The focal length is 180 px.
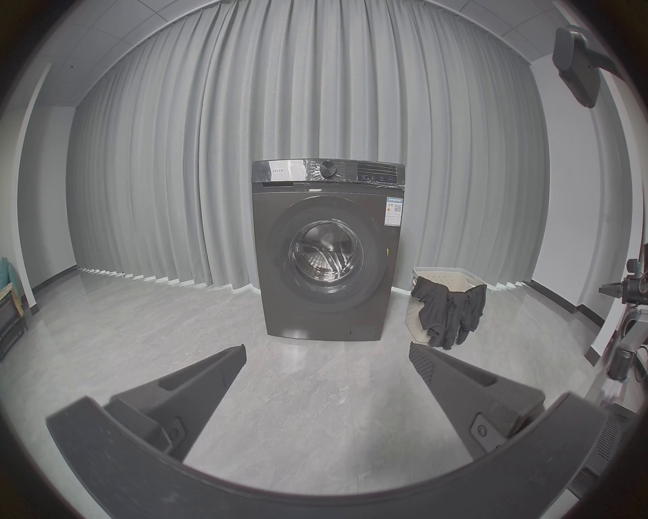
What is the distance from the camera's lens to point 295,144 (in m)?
1.034

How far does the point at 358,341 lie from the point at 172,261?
1671 millimetres

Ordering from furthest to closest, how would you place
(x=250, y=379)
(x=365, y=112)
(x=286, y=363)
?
1. (x=365, y=112)
2. (x=286, y=363)
3. (x=250, y=379)

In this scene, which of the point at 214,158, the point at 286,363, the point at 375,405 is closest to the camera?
the point at 375,405

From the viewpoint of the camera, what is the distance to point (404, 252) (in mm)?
1287

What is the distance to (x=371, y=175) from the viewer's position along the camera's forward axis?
593 mm

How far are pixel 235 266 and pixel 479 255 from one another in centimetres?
212.7

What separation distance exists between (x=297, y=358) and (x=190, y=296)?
1.049m

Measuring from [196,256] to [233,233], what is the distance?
0.419 metres

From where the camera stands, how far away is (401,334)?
2.975 ft

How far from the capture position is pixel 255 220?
2.212ft

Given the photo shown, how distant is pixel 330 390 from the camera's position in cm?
60.0

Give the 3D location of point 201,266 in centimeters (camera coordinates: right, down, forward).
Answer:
(-102.9, 6.0, 129.8)

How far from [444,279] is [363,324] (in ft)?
1.962

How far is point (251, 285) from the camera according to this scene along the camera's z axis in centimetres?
137.9

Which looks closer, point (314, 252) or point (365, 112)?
point (314, 252)

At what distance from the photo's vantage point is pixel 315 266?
74.6cm

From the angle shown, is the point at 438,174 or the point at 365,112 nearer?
the point at 365,112

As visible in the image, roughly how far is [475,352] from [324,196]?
1.101 meters

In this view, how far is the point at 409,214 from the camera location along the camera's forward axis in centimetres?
119.4

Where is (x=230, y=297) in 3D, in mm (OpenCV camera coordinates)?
(-710, 291, 1228)

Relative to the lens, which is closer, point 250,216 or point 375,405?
point 375,405

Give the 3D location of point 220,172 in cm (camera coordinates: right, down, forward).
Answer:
(-72.1, -60.6, 104.6)
